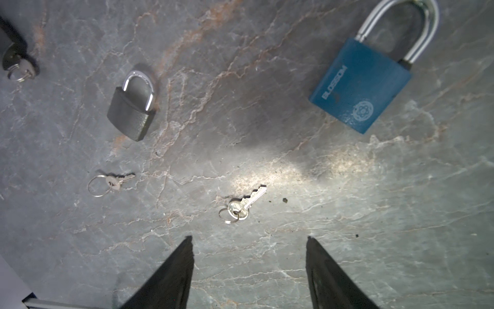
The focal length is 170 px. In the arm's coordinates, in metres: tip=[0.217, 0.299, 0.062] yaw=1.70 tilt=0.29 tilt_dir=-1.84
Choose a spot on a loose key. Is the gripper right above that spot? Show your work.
Loose key: pixel (245, 205)
Spot straight below the gripper: (264, 191)
Error right in the picture: about -0.017 m
Error up in the picture: about -0.015 m
Picture right, in the arm's axes = (cos(yaw), sin(yaw)) = (cos(1.70), sin(1.70)) = (-0.129, 0.992)
Picture up, in the arm's axes = (-sin(yaw), cos(yaw)) = (-0.992, -0.129)
Move = error right * picture right + error up * picture up = -0.017 * (-0.129, 0.992) + (-0.015) * (-0.992, -0.129) = (0.017, -0.015) m
Target = tip + move = (0.217, 0.299) + (0.017, -0.015) = (0.234, 0.284) m
Length of the move = sqrt(0.017^2 + (-0.015)^2) = 0.023 m
Lined up (within 0.02 m)? 0.023 >= 0.02, so no
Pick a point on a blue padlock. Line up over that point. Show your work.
Blue padlock: pixel (360, 85)
Spot straight below the gripper: (264, 191)
Error right in the picture: about 0.050 m
Error up in the picture: about 0.078 m
Picture right, in the arm's axes = (cos(yaw), sin(yaw)) = (cos(1.70), sin(1.70)) = (-0.129, 0.992)
Picture up, in the arm's axes = (-sin(yaw), cos(yaw)) = (-0.992, -0.129)
Move = error right * picture right + error up * picture up = 0.050 * (-0.129, 0.992) + 0.078 * (-0.992, -0.129) = (-0.084, 0.040) m
Target = tip + move = (0.217, 0.299) + (-0.084, 0.040) = (0.133, 0.339) m
Length of the move = sqrt((-0.084)^2 + 0.040^2) = 0.093 m
Already lined up (within 0.02 m)? 0.093 >= 0.02, so no
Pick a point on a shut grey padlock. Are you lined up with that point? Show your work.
Shut grey padlock: pixel (131, 112)
Spot straight below the gripper: (264, 191)
Error right in the picture: about -0.104 m
Error up in the picture: about 0.058 m
Picture right, in the arm's axes = (cos(yaw), sin(yaw)) = (cos(1.70), sin(1.70)) = (-0.129, 0.992)
Picture up, in the arm's axes = (-sin(yaw), cos(yaw)) = (-0.992, -0.129)
Move = error right * picture right + error up * picture up = -0.104 * (-0.129, 0.992) + 0.058 * (-0.992, -0.129) = (-0.044, -0.111) m
Target = tip + move = (0.217, 0.299) + (-0.044, -0.111) = (0.173, 0.188) m
Length of the move = sqrt((-0.044)^2 + (-0.111)^2) = 0.119 m
Lined up (within 0.02 m)? 0.119 >= 0.02, so no
